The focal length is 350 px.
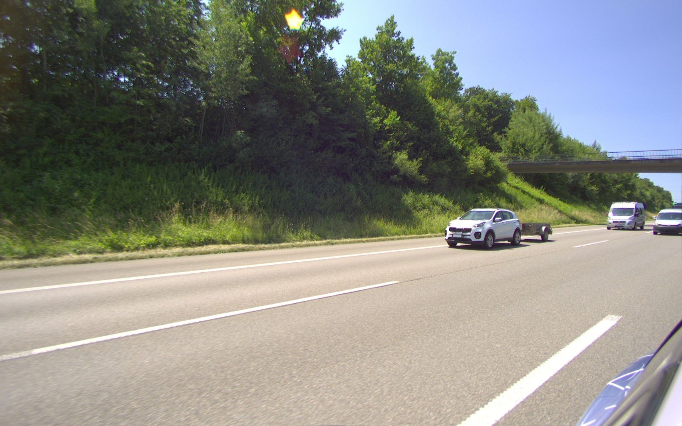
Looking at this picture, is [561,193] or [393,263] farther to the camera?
[561,193]

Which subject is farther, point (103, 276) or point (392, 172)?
point (392, 172)

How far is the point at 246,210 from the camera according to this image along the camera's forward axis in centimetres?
1868

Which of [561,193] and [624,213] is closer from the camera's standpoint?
[624,213]

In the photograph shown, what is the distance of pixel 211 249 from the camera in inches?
494

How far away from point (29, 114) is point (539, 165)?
55.2 m

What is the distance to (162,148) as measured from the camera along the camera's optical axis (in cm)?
1867

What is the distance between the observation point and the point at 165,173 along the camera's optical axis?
1838 cm

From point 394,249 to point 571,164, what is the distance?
4615 cm

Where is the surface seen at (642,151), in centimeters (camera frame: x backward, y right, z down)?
(-4264, 3696, -673)

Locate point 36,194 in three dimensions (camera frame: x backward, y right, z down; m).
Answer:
(-13.76, -11.71, -0.53)

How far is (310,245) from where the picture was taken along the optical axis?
593 inches

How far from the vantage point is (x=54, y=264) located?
9.58 metres

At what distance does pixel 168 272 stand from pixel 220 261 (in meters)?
2.01

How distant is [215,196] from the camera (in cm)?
1824

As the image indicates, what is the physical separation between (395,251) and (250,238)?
260 inches

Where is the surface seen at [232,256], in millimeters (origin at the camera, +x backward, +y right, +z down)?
(-11607, -3424, 1500)

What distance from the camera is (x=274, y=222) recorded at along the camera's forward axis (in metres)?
19.2

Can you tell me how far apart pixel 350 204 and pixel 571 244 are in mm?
12558

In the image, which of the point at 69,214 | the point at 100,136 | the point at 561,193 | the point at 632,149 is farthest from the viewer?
the point at 561,193

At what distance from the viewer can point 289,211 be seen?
20435 millimetres

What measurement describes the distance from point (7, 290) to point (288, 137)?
18736 millimetres

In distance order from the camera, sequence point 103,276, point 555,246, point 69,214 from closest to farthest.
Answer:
point 103,276, point 69,214, point 555,246
